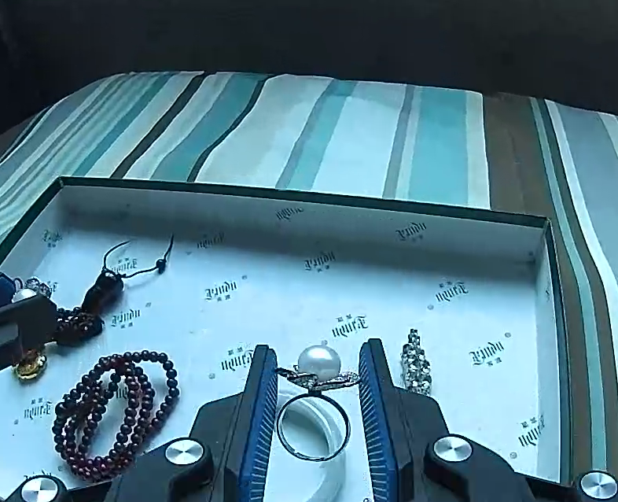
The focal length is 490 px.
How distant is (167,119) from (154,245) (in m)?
0.21

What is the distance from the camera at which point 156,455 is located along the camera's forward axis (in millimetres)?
78

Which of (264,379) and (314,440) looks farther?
(314,440)

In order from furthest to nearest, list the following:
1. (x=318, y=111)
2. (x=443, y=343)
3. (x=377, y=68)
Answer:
1. (x=377, y=68)
2. (x=318, y=111)
3. (x=443, y=343)

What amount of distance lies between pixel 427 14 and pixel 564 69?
0.21 metres

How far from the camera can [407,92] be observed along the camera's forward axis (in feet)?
1.45

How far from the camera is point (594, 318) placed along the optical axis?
0.23 m

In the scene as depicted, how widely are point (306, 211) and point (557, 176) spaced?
0.21 m

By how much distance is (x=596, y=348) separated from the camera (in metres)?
0.22

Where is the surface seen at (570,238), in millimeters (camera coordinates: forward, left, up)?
(288, -174, 7)

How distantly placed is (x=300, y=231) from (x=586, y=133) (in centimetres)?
28.8

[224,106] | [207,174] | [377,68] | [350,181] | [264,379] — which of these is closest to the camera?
[264,379]

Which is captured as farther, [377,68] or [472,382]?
[377,68]

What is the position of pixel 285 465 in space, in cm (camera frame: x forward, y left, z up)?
(20.0, 1.1, -9.6)

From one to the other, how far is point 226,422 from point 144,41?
791mm

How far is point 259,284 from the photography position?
27.5cm

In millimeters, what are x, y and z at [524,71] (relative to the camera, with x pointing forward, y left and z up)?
(607, -309, 256)

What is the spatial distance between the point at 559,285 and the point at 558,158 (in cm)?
19.6

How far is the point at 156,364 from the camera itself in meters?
0.24

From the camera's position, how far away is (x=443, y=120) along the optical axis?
39.5 centimetres

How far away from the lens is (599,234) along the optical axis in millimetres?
290

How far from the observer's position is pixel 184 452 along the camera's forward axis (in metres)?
0.08
